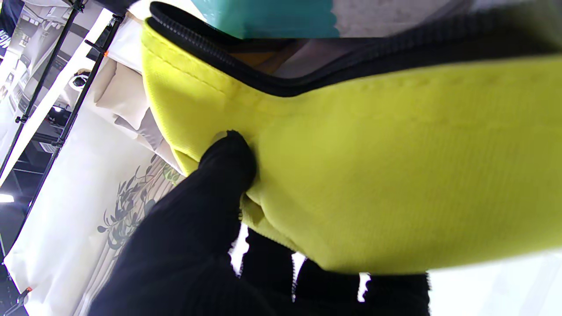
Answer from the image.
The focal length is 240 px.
Estimate how far from the lens the spot at pixel <104, 186> is.
About 79 centimeters
does the spot at pixel <71, 246> exceed 40 centimeters in distance from the camera
Write 1 for yes and 0 for no.
1
what depth is the spot at pixel <103, 231> at
About 75 centimeters
how far is the spot at pixel <51, 271> from the spot at pixel <38, 297> in real life
About 9 centimeters
